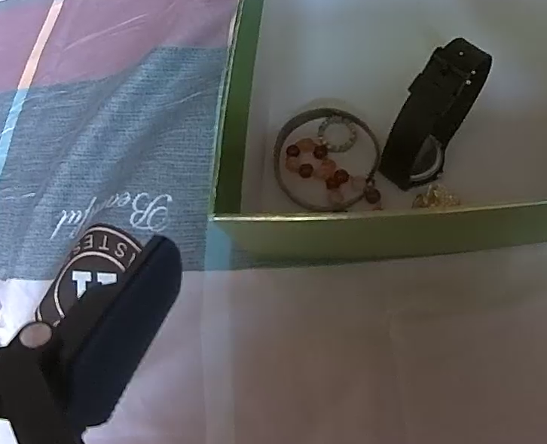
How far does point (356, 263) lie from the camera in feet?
0.771

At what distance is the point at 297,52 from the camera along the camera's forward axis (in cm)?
28.3

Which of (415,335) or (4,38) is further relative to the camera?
(4,38)

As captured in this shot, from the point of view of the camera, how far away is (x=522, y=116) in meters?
0.235

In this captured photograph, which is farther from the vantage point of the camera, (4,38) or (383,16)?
(4,38)

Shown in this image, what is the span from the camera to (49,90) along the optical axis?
0.325 m

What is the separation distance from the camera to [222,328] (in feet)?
0.788

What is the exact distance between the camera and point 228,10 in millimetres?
298

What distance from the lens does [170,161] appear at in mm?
276

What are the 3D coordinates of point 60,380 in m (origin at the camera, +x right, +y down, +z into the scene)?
(-0.037, 0.028, 0.070)

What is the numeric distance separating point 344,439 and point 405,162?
0.464ft

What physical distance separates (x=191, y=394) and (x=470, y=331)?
5.67 inches

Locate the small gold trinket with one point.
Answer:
(434,199)

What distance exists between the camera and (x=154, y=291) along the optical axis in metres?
0.099

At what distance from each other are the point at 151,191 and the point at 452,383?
0.194 metres

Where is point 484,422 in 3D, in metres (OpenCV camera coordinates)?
(0.094, 0.103, 0.195)

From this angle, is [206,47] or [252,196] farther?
[206,47]

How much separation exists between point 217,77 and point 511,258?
8.21 inches
